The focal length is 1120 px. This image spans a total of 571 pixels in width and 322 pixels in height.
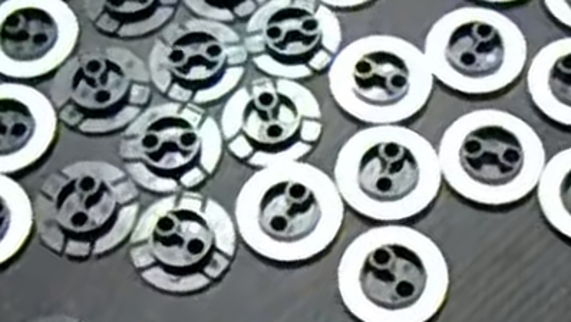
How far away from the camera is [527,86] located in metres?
0.318

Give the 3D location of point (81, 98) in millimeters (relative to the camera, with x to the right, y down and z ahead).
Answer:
(-58, -18, 322)

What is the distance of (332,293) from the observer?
0.293 meters

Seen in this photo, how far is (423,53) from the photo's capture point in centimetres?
32.3

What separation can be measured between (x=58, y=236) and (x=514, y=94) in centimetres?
13.3

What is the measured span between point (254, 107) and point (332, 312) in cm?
6.5

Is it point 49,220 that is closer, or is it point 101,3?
point 49,220

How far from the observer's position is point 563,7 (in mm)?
328

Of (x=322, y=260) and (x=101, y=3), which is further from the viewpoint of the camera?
(x=101, y=3)

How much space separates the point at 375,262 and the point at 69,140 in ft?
0.305

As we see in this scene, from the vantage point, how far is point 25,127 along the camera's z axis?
31.8 cm

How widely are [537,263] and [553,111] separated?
4.6 cm

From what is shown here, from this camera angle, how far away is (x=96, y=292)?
29.5 centimetres

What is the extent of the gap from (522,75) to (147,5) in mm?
113

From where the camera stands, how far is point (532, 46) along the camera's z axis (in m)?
0.323

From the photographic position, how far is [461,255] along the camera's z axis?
0.977 feet

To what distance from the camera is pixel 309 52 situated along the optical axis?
327 millimetres

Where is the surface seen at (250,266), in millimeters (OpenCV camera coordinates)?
(-9, 28, 297)

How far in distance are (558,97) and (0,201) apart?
15.8 cm

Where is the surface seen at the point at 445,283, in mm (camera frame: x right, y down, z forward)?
(42, 32, 293)
